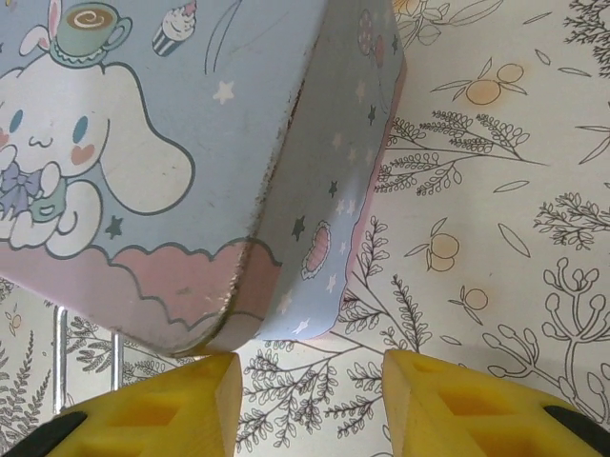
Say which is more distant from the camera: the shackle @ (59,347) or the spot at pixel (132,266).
the shackle @ (59,347)
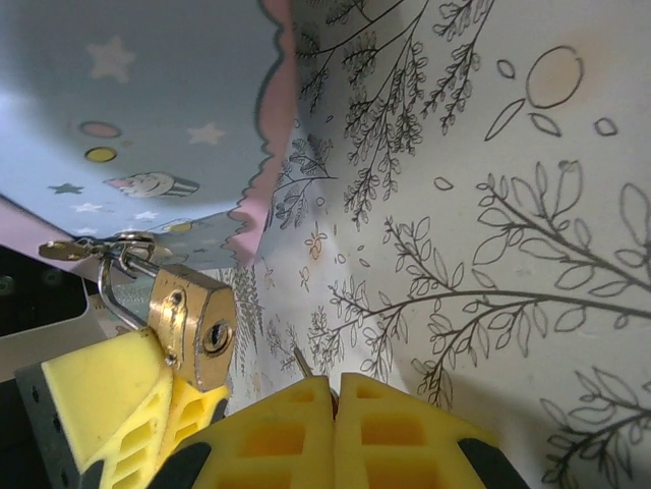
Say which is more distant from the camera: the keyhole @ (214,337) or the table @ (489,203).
the keyhole
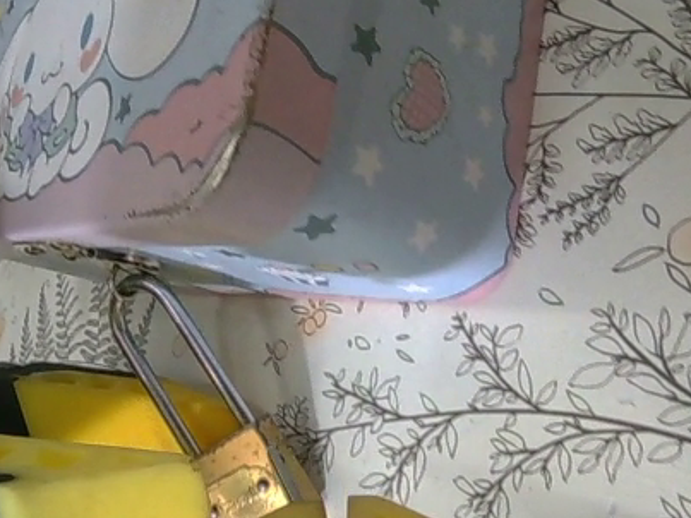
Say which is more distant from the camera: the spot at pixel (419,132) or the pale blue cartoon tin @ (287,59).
the spot at pixel (419,132)
